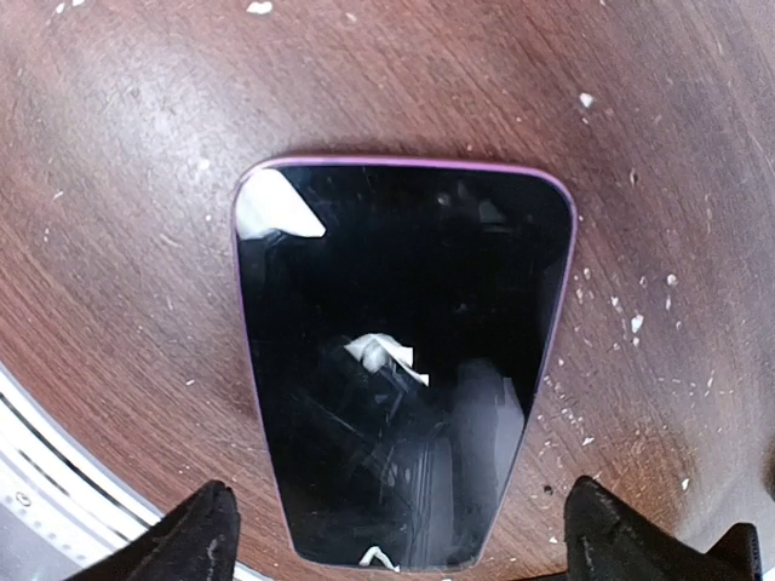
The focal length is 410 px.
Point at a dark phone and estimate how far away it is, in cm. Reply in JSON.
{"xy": [402, 281], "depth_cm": 8.6}
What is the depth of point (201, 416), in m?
0.111
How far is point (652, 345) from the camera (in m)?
0.104
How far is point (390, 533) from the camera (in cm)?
12.4
